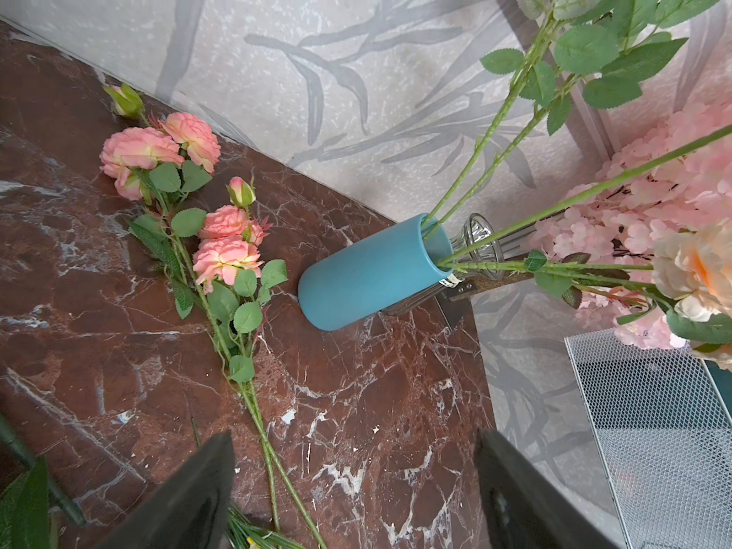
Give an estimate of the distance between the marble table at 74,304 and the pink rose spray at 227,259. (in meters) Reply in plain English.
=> The marble table at 74,304 and the pink rose spray at 227,259 are 0.138 meters apart.
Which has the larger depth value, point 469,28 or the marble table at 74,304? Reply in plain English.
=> Depth comparison of point 469,28 and the marble table at 74,304: the farther is point 469,28.
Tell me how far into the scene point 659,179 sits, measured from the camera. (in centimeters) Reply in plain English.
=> The range from the camera to point 659,179 is 47.7 centimeters.
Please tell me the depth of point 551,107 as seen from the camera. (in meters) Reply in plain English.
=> From where the picture was taken, point 551,107 is about 0.292 meters away.
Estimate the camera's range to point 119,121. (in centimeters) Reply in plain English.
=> Point 119,121 sits 35.2 centimeters from the camera.
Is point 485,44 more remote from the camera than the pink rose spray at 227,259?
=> Yes.
